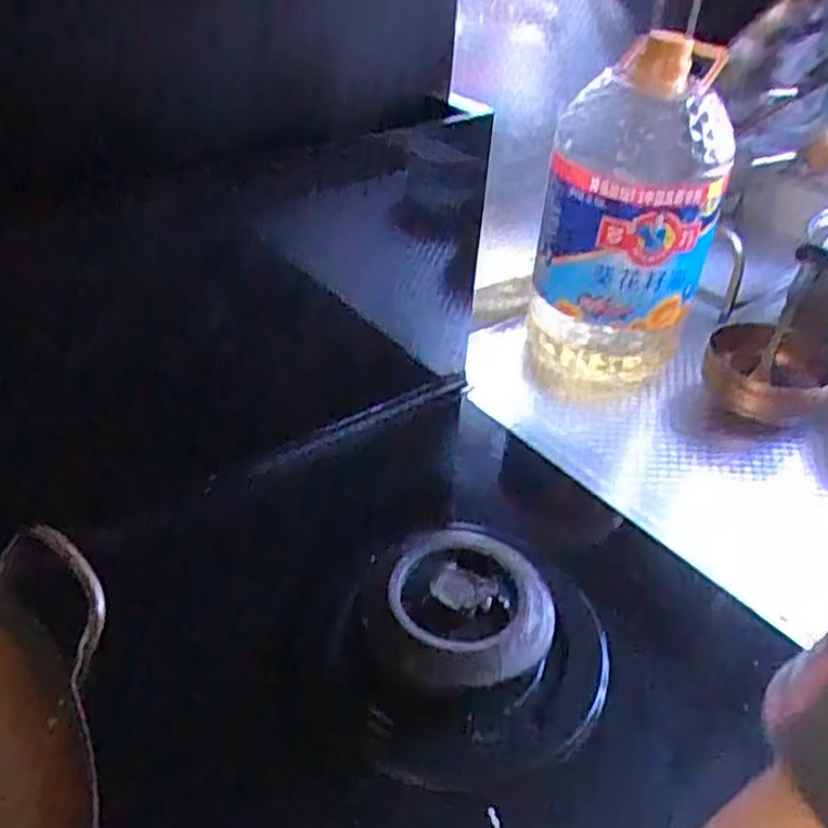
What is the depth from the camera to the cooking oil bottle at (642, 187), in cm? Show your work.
Opposite edges: (667, 29), (595, 391)
Real size across the view ≈ 37.2 cm
Size in pixels = √((667 - 595)² + (391 - 29)²) = 369 px
Focal length ≈ 800 px
Distance = focal length × real size / size in pixels = 800 × 37.2 / 369 = 80.7 cm
